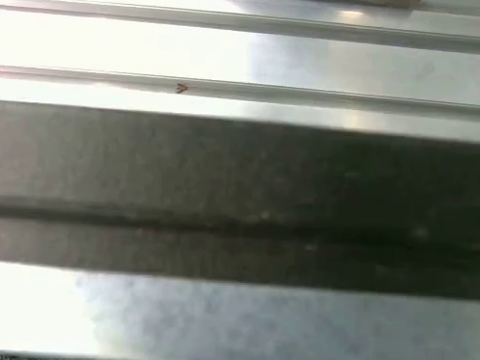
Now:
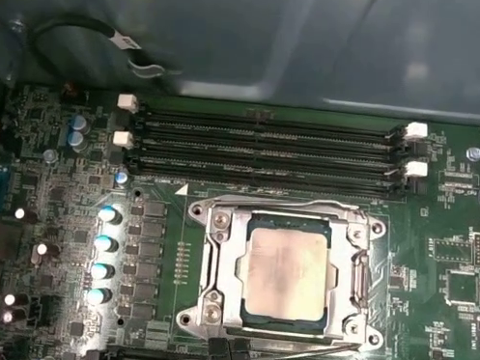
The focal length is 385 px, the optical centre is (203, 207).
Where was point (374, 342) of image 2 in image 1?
out of view
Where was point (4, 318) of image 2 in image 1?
out of view
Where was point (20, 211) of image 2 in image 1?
out of view
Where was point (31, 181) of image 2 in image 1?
out of view
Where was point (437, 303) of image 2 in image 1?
out of view
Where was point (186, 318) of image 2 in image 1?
out of view
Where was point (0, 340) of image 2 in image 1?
out of view
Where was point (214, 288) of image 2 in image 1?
out of view
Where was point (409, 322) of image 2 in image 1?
out of view
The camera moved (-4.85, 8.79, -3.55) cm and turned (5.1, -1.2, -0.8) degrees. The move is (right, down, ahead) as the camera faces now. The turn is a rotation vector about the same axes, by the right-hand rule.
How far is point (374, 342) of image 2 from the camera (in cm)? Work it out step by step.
In image 1: out of view, so can't triangulate
Depth ≈ 18.9 cm
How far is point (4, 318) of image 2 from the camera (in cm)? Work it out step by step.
In image 1: out of view, so can't triangulate
Depth ≈ 17.9 cm
